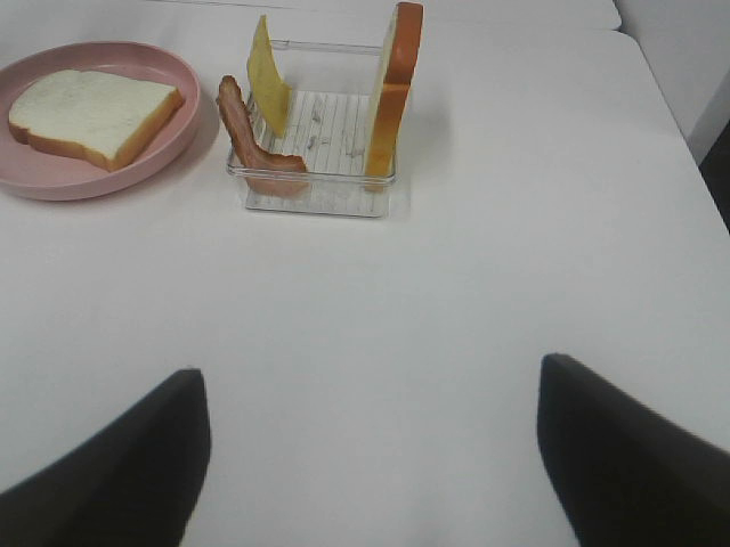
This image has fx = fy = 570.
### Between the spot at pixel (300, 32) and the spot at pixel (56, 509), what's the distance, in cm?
64.9 cm

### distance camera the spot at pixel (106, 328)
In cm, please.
39.9 cm

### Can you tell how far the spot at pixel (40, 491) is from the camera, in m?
0.075 m

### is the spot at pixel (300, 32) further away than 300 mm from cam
Yes

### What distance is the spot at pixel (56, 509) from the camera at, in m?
0.070 m

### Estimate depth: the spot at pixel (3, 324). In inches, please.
15.7 in

